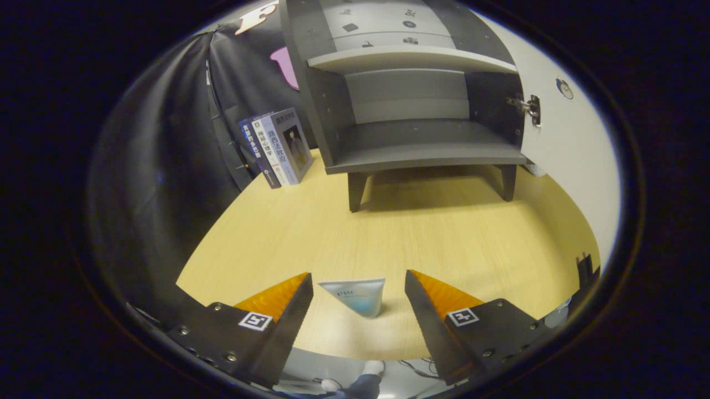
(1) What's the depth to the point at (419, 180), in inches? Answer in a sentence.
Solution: The z-distance from the camera to the point at (419, 180) is 16.5 in.
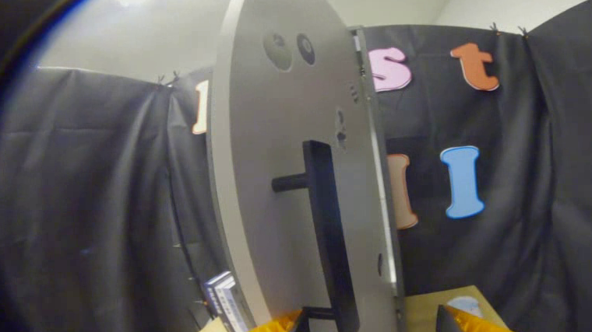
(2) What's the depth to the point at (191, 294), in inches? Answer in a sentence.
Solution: The z-distance from the camera to the point at (191, 294) is 41.9 in.
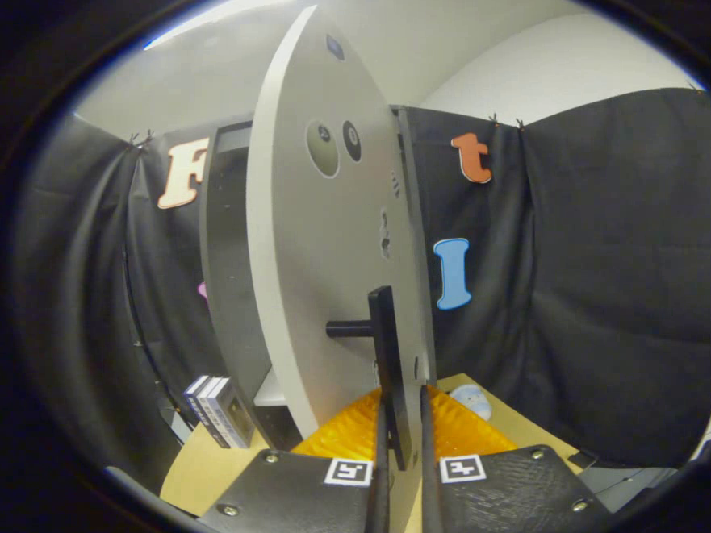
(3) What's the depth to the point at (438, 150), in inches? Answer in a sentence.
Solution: The z-distance from the camera to the point at (438, 150) is 38.6 in.
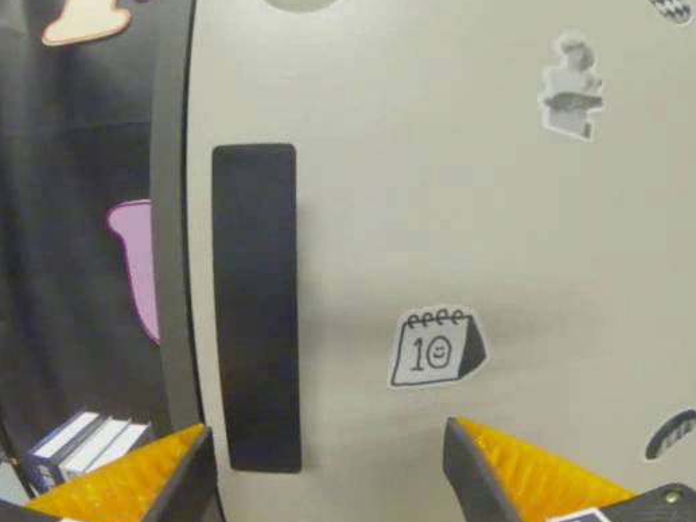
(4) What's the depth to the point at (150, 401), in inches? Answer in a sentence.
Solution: The z-distance from the camera to the point at (150, 401) is 23.5 in.
